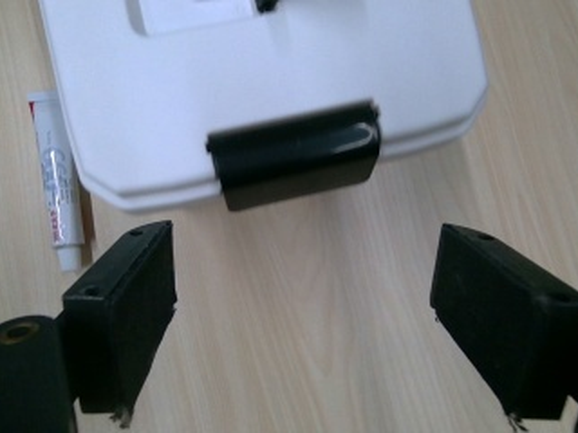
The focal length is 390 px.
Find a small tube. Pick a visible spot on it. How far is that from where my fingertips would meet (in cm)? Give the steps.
Where the fingertips would meet: pixel (295, 246), depth ≈ 11.2 cm
Small tube: pixel (56, 181), depth ≈ 27.5 cm
Ahead = object depth - fingertip depth = 27.5 - 11.2 = 16.3 cm
Right of the fingertips ≈ -15.5 cm
Down from the fingertips ≈ -3.4 cm
Straight-line distance = √(ahead² + right² + down²) = √(16.3² + (-15.5)² + (-3.4)²) = 22.7 cm
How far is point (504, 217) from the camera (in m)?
0.31
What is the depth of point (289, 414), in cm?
29.2
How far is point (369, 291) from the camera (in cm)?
30.1
